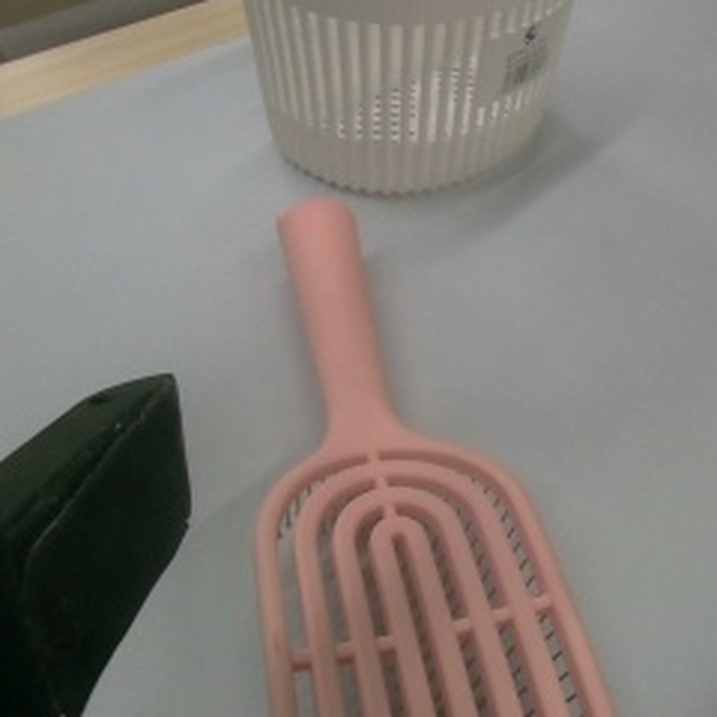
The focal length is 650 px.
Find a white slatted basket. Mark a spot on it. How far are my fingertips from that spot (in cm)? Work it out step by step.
Where the fingertips would meet: pixel (471, 401), depth ≈ 11.4 cm
White slatted basket: pixel (404, 82), depth ≈ 25.0 cm
Forward = object depth − fingertip depth = 25.0 − 11.4 = 13.6 cm
Right of the fingertips ≈ -1.4 cm
Down from the fingertips ≈ -11.4 cm
Total distance = √(forward² + right² + down²) = √(13.6² + (-1.4)² + (-11.4)²) = 17.8 cm
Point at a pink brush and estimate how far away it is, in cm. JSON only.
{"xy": [422, 622], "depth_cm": 15.4}
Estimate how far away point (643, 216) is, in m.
0.301
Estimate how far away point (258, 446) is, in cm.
21.8
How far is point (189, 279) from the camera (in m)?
0.264
